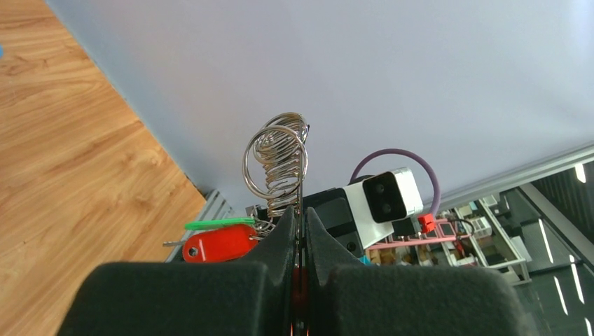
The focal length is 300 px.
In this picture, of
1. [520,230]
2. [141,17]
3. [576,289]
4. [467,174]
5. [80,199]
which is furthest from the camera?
[520,230]

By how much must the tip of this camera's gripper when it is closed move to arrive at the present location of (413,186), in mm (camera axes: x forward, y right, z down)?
(108, 96, -5)

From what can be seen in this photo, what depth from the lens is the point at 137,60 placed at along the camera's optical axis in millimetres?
699

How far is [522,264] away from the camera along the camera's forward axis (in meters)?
3.778

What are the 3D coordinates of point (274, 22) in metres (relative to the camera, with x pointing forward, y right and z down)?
(0.629, -0.059, -0.312)

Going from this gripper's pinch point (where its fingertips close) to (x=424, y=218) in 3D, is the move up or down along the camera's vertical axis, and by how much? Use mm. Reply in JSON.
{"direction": "down", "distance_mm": 24}

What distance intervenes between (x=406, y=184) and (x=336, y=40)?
1.565 feet

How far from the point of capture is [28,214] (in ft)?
1.456

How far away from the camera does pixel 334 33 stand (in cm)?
62.8

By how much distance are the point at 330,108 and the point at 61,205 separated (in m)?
0.550

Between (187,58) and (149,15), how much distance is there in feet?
0.365

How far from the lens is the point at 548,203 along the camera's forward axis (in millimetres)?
4188

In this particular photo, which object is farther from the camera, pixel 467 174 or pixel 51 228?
pixel 467 174

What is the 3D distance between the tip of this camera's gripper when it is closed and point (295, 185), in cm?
2.2

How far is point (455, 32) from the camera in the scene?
601 millimetres

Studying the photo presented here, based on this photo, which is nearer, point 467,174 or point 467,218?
point 467,174

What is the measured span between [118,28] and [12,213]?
44.7 centimetres

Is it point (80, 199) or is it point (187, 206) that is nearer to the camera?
point (80, 199)

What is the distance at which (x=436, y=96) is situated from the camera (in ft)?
2.196

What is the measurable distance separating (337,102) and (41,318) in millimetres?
640

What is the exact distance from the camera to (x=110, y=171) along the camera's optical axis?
1.940ft

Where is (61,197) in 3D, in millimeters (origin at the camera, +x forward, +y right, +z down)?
(493, -398, 43)

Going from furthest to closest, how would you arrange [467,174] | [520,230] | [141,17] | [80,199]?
[520,230] > [467,174] > [141,17] > [80,199]

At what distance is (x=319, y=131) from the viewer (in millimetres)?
744

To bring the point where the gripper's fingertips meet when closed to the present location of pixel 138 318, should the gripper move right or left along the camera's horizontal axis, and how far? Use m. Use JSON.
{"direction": "left", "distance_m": 0.016}

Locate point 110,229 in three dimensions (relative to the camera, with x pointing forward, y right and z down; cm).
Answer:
(54.5, -35.0, 10.7)

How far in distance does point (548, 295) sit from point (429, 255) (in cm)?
138.5
